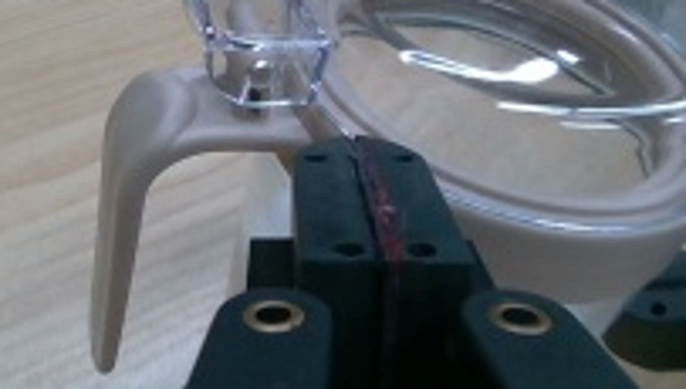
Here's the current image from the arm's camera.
Give an estimate of the distance between the surface at 113,373 and the surface at 407,208.
A. 0.225 meters
B. 0.455 meters
C. 0.111 meters
C. 0.111 meters
What's the depth to the surface at 113,373?
A. 0.604 meters
B. 0.091 meters
C. 0.321 meters
D. 0.171 meters
D. 0.171 meters
What's the camera's distance to the surface at 491,309?
A. 0.048 meters
B. 0.115 meters
C. 0.075 meters
C. 0.075 meters
Please tell me the depth of the surface at 52,380 as seen from the camera.
A. 0.166 meters
B. 0.248 meters
A. 0.166 meters
the camera and the surface at 295,306 less than 0.1 meters apart?
A. No
B. Yes
B. Yes
